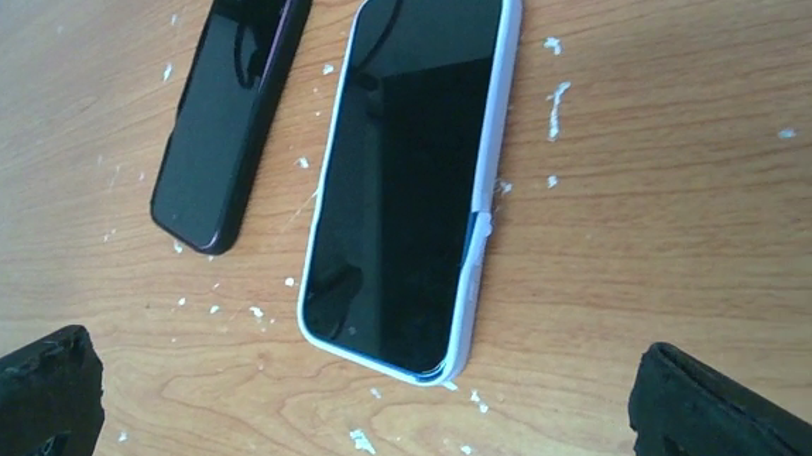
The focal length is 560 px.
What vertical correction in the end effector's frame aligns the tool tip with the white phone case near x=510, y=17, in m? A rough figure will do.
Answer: up: 0.03 metres
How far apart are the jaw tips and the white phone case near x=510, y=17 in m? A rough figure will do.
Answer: 0.14 metres
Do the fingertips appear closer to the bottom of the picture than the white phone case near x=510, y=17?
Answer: yes
